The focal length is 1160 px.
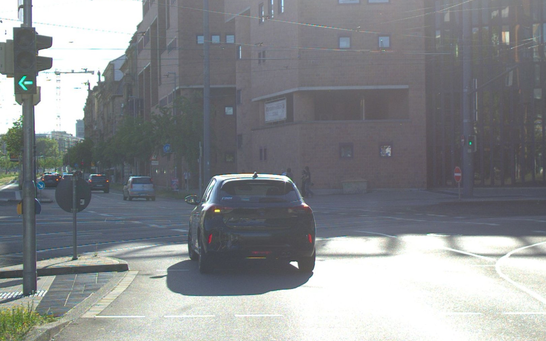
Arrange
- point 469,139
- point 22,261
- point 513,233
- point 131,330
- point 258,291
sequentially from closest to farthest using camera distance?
point 131,330 → point 258,291 → point 22,261 → point 513,233 → point 469,139

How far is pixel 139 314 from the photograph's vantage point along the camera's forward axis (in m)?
11.7

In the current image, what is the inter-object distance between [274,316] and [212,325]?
953 millimetres

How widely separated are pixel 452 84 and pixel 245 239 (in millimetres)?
55678

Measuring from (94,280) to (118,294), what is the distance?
2.23 m

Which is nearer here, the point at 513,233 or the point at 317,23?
the point at 513,233

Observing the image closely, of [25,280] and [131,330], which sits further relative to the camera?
[25,280]

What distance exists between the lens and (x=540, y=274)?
16561mm

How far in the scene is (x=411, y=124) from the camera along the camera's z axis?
70.4m

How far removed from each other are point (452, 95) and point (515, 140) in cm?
469

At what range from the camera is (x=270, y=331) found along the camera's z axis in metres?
10.6

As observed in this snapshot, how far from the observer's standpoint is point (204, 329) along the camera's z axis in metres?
10.7

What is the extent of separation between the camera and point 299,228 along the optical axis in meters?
16.2

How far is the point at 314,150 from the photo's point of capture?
70659mm

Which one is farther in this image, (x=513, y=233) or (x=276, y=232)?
(x=513, y=233)

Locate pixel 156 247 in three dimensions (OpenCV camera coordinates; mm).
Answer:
(-2384, 1568, 23701)

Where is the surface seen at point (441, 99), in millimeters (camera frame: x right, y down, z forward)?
(10292, -4295, 70630)

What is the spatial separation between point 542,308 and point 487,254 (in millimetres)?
7765

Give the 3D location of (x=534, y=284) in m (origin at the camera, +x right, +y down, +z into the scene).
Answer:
(3.41, 1.48, 15.08)

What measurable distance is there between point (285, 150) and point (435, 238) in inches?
2056

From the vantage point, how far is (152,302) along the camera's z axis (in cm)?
1282

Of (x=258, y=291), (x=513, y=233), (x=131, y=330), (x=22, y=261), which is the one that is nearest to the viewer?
(x=131, y=330)

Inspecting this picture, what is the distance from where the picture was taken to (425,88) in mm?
70339
